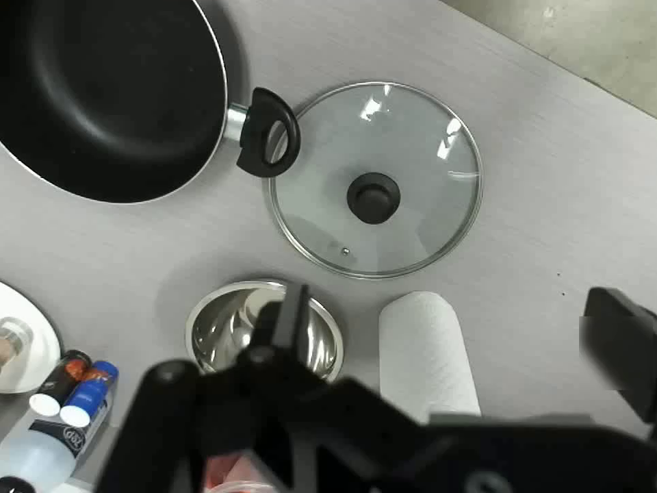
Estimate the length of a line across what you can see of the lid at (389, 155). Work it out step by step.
True span ≈ 24.7 cm
Endpoints: (336, 273), (419, 89)
Span in the image = sqrt((419 - 336)^2 + (273 - 89)^2) = 202 px
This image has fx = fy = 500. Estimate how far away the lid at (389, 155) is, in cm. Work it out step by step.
Distance = focal length * true span / span in the image = 500 * 24.7 / 202 = 61.1 cm
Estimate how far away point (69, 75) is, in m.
0.543
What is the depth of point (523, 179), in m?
0.576
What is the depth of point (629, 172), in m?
0.564
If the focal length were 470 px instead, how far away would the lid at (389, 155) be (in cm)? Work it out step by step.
Distance = focal length * true span / span in the image = 470 * 24.7 / 202 = 57.5 cm
